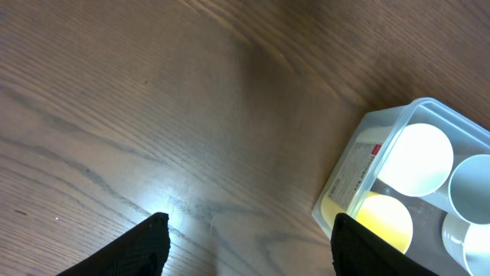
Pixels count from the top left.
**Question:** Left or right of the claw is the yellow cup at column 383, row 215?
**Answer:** right

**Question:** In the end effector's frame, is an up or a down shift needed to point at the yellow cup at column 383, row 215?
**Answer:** down

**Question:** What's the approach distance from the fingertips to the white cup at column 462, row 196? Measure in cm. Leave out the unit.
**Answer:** 14.5

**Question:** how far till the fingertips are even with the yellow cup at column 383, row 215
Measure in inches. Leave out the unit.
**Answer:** 4.9

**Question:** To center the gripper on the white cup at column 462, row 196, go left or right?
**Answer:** right

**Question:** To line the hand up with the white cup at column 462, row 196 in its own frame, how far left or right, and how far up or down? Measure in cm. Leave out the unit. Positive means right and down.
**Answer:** 23.7, 10.5

